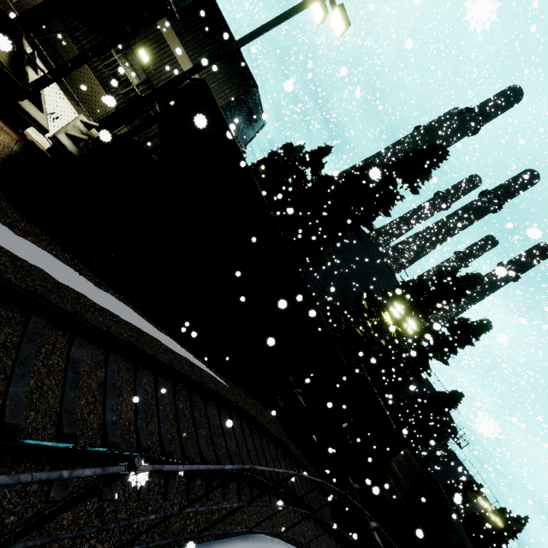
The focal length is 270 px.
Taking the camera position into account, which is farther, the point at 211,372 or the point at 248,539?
the point at 211,372

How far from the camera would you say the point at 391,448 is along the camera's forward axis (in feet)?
67.9

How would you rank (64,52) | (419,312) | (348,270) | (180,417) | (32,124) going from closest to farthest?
(32,124)
(180,417)
(64,52)
(419,312)
(348,270)

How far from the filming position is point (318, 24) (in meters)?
9.88

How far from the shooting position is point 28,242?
5.20m

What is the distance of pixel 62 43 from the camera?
1117 cm

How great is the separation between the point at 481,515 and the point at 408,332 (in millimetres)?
23503

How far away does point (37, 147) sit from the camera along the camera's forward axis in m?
6.70

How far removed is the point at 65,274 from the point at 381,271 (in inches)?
963

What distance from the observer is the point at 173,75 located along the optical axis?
40.9ft

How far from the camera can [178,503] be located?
16.1 ft

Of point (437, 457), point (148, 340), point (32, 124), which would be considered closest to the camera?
point (32, 124)

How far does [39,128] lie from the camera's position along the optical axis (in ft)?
15.5

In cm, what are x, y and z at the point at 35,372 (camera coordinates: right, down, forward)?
(-332, 138, 382)

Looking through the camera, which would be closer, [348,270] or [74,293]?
[74,293]

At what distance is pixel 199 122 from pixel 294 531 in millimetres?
11447

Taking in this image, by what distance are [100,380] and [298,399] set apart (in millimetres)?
10742

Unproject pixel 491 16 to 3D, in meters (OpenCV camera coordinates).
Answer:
(0.51, -0.60, 0.64)

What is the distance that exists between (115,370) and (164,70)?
43.5 ft

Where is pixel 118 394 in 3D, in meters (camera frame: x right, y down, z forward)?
(-2.84, 2.20, 5.00)

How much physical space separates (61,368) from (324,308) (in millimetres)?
22701

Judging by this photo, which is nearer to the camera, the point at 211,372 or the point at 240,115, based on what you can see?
the point at 211,372

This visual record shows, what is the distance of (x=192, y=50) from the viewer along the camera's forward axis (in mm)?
12320
